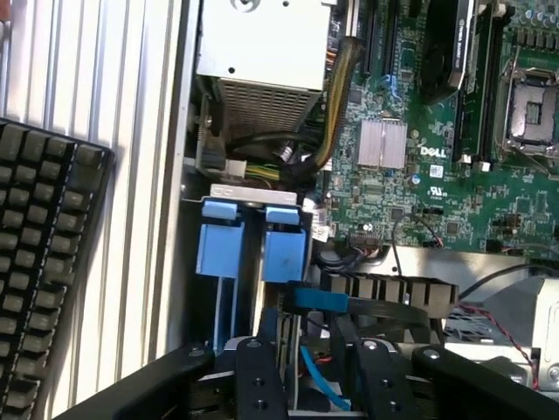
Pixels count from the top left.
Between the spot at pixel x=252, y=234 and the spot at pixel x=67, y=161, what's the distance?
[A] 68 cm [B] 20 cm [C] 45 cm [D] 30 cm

B

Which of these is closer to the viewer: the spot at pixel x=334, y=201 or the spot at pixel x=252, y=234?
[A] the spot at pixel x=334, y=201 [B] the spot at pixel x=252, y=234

B

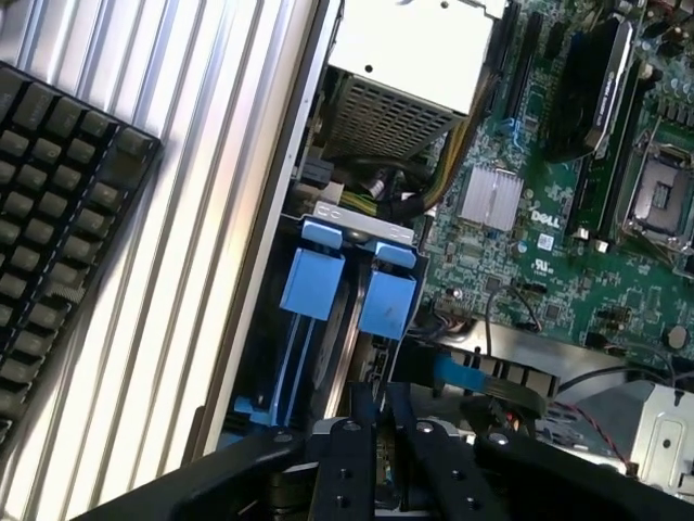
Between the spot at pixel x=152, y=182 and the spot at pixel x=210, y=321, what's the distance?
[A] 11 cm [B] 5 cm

A

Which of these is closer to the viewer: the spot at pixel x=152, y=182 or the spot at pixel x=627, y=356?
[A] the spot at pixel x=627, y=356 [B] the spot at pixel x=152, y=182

B

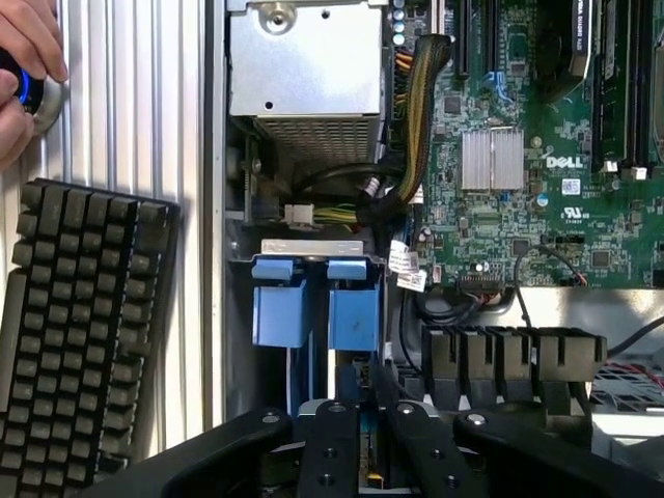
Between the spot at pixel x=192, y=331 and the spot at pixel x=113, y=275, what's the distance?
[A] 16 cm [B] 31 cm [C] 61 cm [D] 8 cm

D

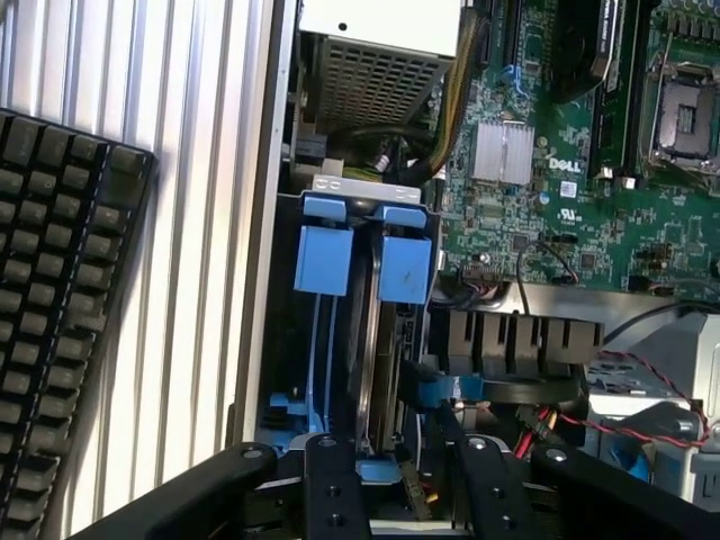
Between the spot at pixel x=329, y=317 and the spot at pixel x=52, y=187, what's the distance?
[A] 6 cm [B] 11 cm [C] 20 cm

C

